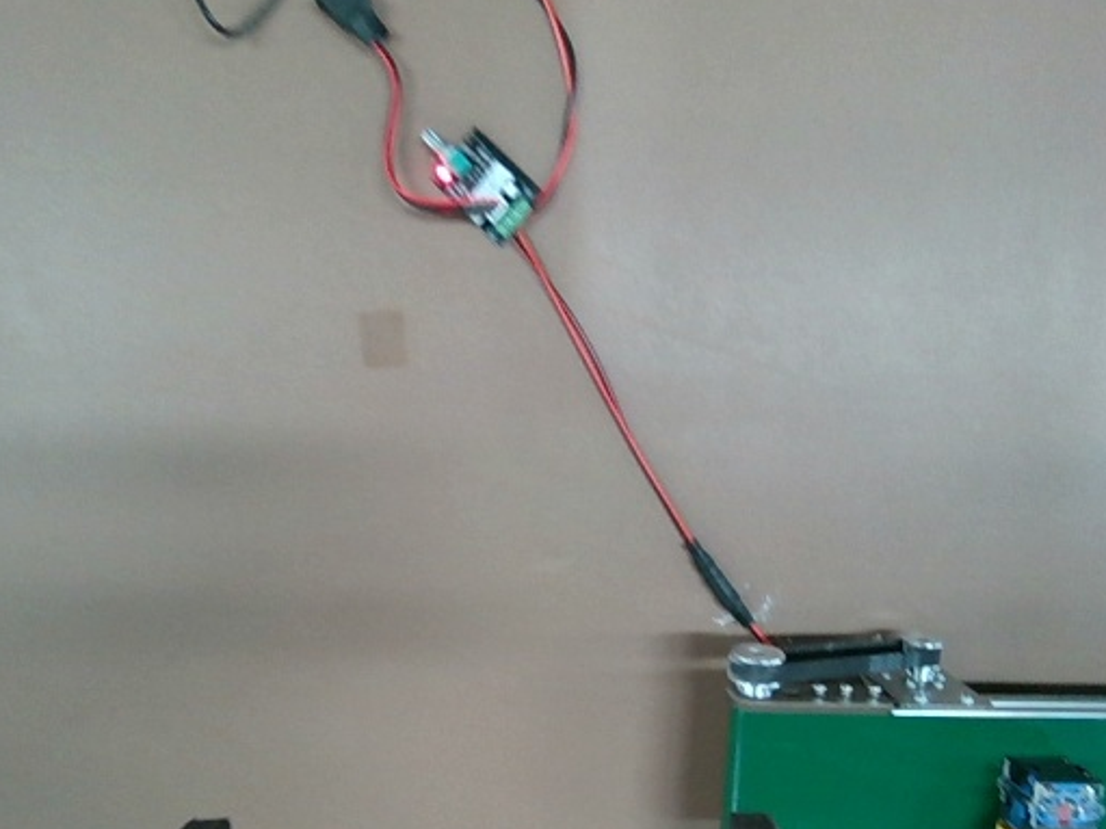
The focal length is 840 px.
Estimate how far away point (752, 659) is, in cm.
42.2
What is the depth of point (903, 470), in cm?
46.8
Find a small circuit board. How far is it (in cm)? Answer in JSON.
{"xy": [472, 172], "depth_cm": 42.5}
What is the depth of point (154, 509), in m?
0.460
